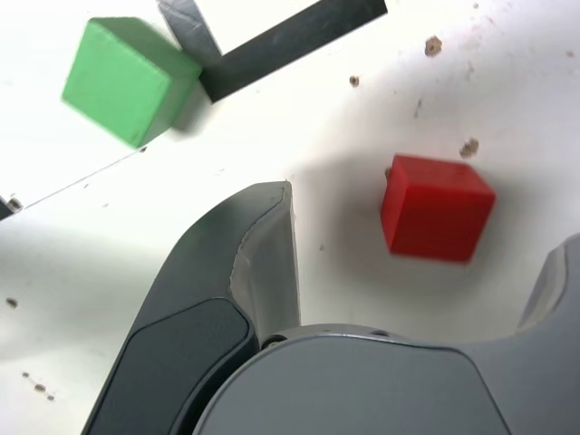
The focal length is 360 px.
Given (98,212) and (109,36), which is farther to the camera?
(98,212)

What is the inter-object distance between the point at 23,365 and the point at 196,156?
0.973 feet

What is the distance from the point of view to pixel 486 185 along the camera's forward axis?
6.48 inches

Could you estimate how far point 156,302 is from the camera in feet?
0.250

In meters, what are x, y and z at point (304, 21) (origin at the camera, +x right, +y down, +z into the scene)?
(0.008, -0.094, 0.168)

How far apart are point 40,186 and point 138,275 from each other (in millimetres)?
87

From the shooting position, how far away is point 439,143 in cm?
18.8

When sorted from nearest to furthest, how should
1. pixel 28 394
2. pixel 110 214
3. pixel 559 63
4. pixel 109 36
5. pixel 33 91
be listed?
pixel 109 36 → pixel 559 63 → pixel 33 91 → pixel 110 214 → pixel 28 394

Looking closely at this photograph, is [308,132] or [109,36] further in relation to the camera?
[308,132]

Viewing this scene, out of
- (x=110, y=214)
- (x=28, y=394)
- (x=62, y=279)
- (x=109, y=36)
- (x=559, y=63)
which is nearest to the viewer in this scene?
(x=109, y=36)

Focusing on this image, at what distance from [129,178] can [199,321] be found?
6.98 inches

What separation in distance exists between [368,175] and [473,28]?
0.084 metres

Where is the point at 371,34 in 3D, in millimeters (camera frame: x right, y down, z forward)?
(40, -87, 167)

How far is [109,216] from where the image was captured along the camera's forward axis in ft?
0.778

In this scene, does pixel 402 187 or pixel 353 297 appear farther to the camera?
pixel 353 297

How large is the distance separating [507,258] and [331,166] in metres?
0.124

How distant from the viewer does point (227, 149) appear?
20.4cm

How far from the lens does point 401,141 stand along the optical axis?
19.0 cm

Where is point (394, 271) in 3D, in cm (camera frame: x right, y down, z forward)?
(7.0, 3.5, 23.2)

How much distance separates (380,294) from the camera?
242 millimetres

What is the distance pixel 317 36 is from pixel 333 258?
0.430ft

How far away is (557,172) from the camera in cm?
18.8

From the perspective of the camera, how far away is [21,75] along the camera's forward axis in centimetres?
19.6
